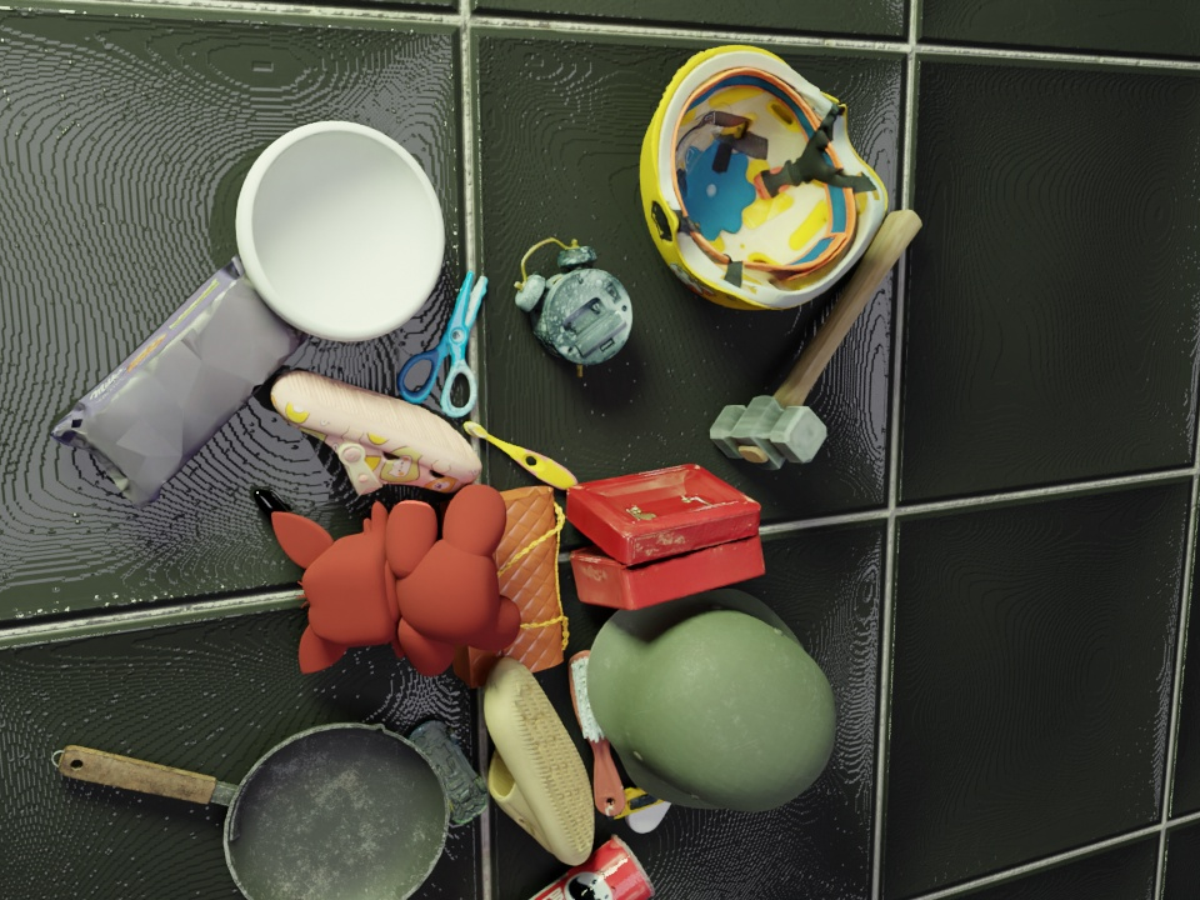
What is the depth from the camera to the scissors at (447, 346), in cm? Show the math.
Edges: (471, 270), (420, 405)
True span across the view ~ 13.1 cm
Span in pixels = sqrt((471 - 420)**2 + (405 - 270)**2) = 144 px
Focal length ~ 1150 px
Distance from the camera = focal length * true span / span in pixels = 1150 * 13.1 / 144 = 104.6 cm
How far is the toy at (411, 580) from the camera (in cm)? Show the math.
Edges: (298, 645), (521, 614)
True span across the view ~ 19.5 cm
Span in pixels = sqrt((521 - 298)**2 + (645 - 614)**2) = 225 px
Distance from the camera = focal length * true span / span in pixels = 1150 * 19.5 / 225 = 99.7 cm
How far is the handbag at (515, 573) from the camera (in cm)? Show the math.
Edges: (536, 486), (480, 687)
True span across the view ~ 19.8 cm
Span in pixels = sqrt((536 - 480)**2 + (687 - 486)**2) = 209 px
Distance from the camera = focal length * true span / span in pixels = 1150 * 19.8 / 209 = 108.9 cm
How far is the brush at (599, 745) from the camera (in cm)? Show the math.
Edges: (576, 652), (614, 818)
True span across the view ~ 17.0 cm
Span in pixels = sqrt((614 - 576)**2 + (818 - 652)**2) = 170 px
Distance from the camera = focal length * true span / span in pixels = 1150 * 17.0 / 170 = 115.0 cm
